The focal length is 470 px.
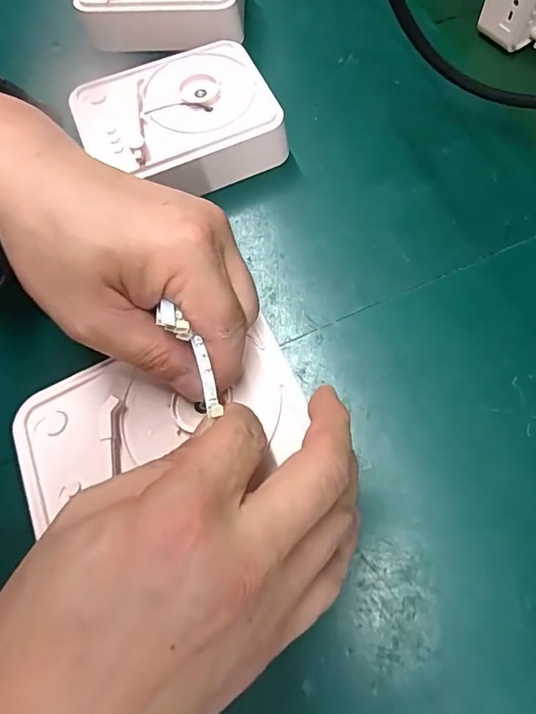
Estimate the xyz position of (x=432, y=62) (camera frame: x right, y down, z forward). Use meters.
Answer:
(0.113, -0.203, 0.275)

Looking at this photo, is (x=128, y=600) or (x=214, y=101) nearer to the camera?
(x=128, y=600)

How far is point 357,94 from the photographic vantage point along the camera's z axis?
1.100ft

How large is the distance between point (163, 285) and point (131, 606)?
0.338ft

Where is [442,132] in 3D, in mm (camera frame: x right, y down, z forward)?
(133, -171, 316)

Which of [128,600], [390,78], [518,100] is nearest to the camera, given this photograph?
[128,600]

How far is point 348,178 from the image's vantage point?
1.033 feet

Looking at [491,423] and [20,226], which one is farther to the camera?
[491,423]

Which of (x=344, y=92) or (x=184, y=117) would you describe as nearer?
(x=184, y=117)

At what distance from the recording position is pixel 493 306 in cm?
27.9

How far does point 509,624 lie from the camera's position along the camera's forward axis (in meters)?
0.242

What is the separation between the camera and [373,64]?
339mm

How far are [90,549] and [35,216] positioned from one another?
11.9cm

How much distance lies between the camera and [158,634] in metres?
0.160

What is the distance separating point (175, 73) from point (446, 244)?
0.224m

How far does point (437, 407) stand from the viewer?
272 millimetres

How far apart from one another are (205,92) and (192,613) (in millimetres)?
293

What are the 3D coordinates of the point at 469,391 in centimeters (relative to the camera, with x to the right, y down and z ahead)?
(11.9, 1.8, 26.9)

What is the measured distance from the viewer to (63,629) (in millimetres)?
159

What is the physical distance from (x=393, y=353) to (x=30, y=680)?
202 mm

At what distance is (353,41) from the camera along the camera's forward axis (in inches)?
13.58

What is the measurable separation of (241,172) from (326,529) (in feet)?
0.759

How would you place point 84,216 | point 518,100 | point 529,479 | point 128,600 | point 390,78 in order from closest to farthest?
point 128,600, point 84,216, point 529,479, point 518,100, point 390,78
